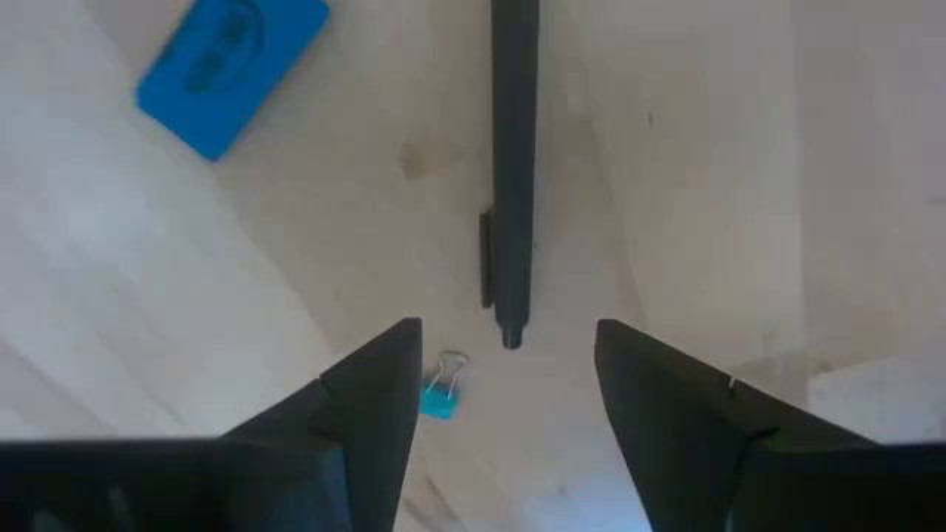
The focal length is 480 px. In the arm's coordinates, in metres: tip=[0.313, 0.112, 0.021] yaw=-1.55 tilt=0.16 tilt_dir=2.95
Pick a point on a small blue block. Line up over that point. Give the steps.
Small blue block: at (238, 43)
Where the gripper would land: (517, 288)
Error right in the picture ≈ -0.061 m
Error up in the picture ≈ 0.061 m
Picture right, in the arm's axes = (cos(yaw), sin(yaw)) = (cos(-1.55), sin(-1.55)) = (0.021, -1.000)
Picture up, in the arm's axes = (-sin(yaw), cos(yaw)) = (1.000, 0.021)
Move = error right × picture right + error up × picture up = -0.061 × (0.021, -1.000) + 0.061 × (1.000, 0.021) = (0.060, 0.062) m
Goal = tip + move = (0.313, 0.112) + (0.060, 0.062) = (0.373, 0.174) m
Distance to move = √(0.060² + 0.062²) = 0.086 m
Lined up already (within 0.02 m)? 0.086 ≥ 0.02, so no
